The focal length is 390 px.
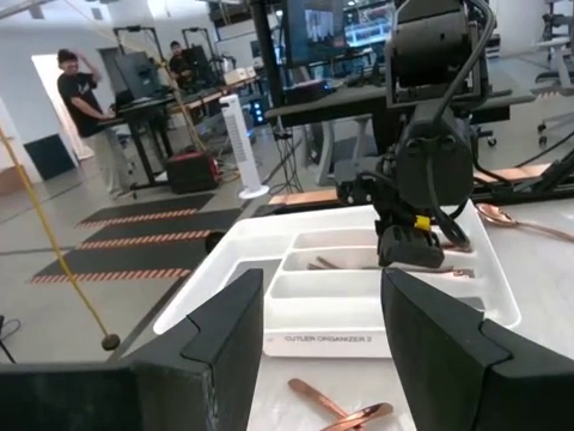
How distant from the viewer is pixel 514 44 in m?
4.328

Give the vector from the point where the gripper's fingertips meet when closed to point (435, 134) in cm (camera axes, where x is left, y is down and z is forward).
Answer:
(-10.2, -8.2, 18.4)

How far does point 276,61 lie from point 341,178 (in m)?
0.975

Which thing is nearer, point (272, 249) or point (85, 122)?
point (272, 249)

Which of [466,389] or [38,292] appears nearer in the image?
[466,389]

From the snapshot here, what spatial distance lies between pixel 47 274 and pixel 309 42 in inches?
109.42

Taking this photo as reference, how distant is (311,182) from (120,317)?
1.308 m

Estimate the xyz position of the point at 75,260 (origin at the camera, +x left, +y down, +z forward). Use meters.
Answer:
(1.697, 0.362, 3.128)

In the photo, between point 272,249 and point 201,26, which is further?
point 201,26

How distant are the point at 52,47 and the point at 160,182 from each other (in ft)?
8.973

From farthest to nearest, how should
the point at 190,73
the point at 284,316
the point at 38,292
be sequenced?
the point at 190,73, the point at 38,292, the point at 284,316

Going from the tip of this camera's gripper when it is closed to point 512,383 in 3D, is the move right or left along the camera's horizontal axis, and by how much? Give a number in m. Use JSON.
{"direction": "right", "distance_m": 0.020}

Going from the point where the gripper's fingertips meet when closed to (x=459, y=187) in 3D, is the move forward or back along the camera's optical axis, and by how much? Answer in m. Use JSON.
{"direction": "forward", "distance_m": 0.195}

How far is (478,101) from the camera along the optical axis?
0.336 meters

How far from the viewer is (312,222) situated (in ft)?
2.110

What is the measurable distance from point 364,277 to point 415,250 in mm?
123

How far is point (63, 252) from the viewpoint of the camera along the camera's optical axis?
3364 millimetres

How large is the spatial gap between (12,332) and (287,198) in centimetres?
231.6

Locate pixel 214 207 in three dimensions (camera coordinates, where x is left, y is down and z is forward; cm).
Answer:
(65.3, -7.0, 352.9)

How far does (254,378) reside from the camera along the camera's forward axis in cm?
8.8

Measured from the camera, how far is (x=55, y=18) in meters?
5.291

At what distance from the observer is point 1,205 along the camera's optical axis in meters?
5.290

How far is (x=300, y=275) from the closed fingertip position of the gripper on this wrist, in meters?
0.393

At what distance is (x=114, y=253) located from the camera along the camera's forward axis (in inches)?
121.19

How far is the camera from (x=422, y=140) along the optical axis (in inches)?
11.72

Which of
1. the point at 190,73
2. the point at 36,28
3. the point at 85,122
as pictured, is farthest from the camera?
the point at 36,28

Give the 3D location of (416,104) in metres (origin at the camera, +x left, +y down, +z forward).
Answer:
(-0.111, -0.095, 0.329)
